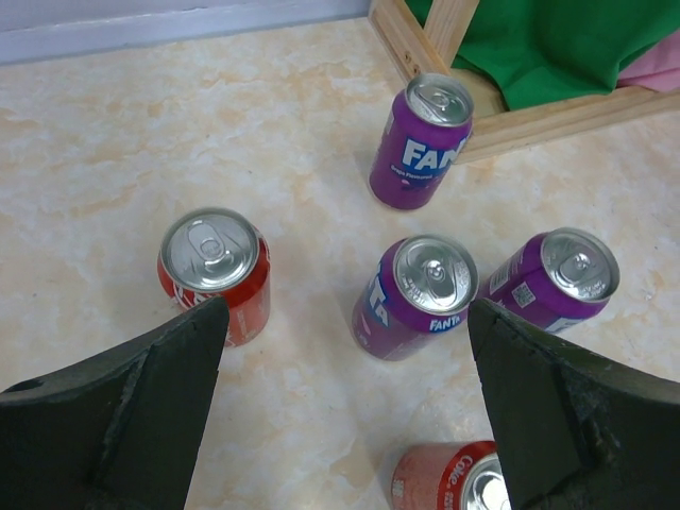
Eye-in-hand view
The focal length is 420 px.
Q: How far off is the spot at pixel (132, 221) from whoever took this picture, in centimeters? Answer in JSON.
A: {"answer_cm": 35.5}
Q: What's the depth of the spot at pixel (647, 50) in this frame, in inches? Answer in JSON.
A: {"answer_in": 16.0}
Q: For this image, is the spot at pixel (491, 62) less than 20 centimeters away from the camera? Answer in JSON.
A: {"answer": false}
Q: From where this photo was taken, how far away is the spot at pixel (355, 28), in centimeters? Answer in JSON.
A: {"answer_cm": 50.4}
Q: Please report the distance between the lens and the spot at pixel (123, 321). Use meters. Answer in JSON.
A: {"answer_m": 0.319}
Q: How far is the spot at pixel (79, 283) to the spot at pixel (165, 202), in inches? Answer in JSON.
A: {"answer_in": 3.7}
